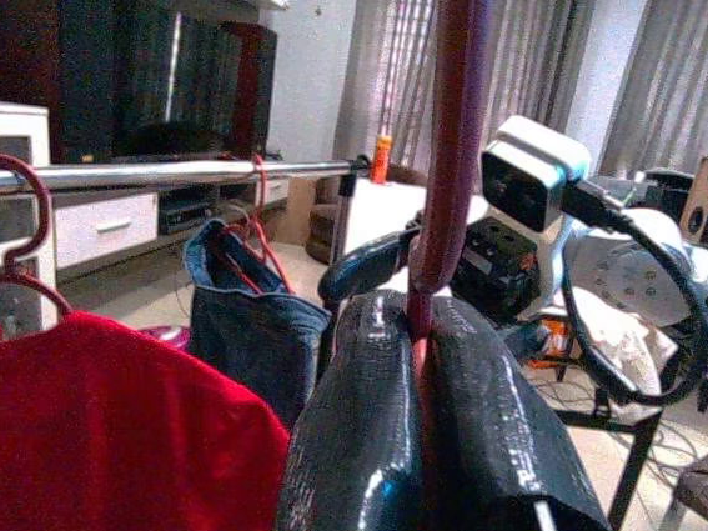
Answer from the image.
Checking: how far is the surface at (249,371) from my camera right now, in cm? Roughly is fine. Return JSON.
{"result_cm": 55}
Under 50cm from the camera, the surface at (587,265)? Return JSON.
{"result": true}
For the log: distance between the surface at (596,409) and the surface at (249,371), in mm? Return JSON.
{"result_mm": 702}
